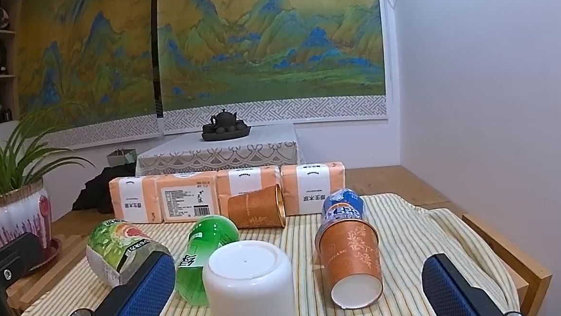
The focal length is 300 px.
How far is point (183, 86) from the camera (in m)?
1.82
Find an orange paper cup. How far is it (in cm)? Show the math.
Location: (348, 243)
Opposite edges: (323, 266), (380, 261)
Size in the image = √((380 - 323)² + (266 - 261)²) = 57 px
Physical size ≈ 6.0 cm
Depth = focal length · physical size / size in the image = 300 · 6.0 / 57 = 31.6 cm
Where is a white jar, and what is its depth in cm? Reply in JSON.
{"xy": [246, 276], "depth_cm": 20.3}
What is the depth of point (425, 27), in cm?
135.3
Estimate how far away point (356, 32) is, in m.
1.77
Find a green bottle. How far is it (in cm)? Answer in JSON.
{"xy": [211, 233], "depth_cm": 34.8}
